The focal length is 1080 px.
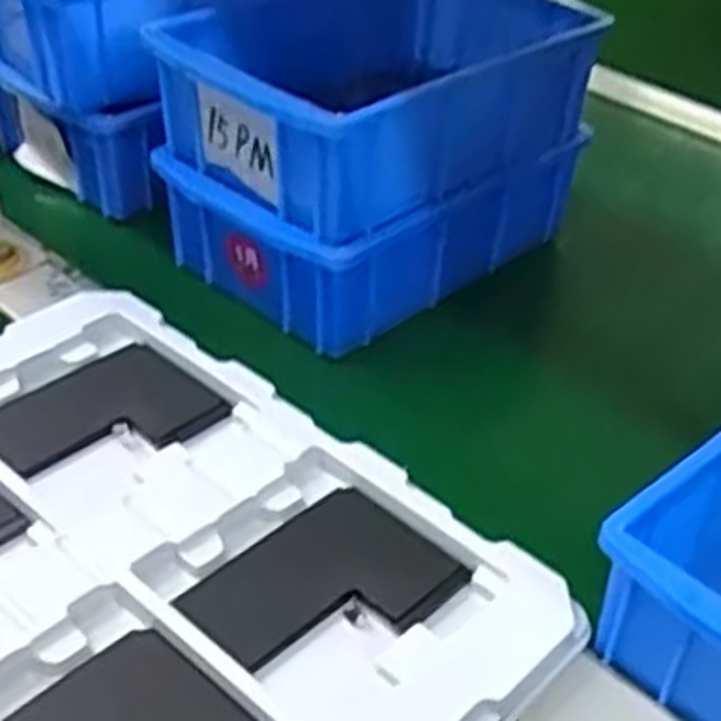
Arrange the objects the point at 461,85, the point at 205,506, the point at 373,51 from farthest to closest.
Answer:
1. the point at 373,51
2. the point at 461,85
3. the point at 205,506

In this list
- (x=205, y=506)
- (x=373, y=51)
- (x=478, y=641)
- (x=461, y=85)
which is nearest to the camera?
(x=478, y=641)

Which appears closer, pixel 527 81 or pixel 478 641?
pixel 478 641

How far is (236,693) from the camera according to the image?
1.140 ft

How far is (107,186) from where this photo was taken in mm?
601

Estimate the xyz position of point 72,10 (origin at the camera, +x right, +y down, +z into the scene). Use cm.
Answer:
(-13.8, -16.7, 52.9)

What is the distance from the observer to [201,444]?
445 mm

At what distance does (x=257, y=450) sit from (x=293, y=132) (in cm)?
13.1

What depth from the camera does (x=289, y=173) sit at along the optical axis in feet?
1.554

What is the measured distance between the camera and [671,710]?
0.367m

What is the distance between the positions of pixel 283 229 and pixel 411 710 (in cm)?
23.5

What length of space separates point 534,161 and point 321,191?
0.447 ft

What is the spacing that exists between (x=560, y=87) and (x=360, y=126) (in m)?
0.139

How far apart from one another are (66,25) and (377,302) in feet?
0.665

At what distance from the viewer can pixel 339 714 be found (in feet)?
1.126

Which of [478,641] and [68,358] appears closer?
[478,641]

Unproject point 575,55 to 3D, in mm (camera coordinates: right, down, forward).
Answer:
(105, -149, 533)

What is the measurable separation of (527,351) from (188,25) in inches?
10.69

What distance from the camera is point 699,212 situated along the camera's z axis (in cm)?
64.6

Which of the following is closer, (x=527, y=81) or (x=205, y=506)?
(x=205, y=506)

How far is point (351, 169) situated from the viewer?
45.9cm

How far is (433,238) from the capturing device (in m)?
0.519

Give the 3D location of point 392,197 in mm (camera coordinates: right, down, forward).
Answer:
(14, -73, 488)
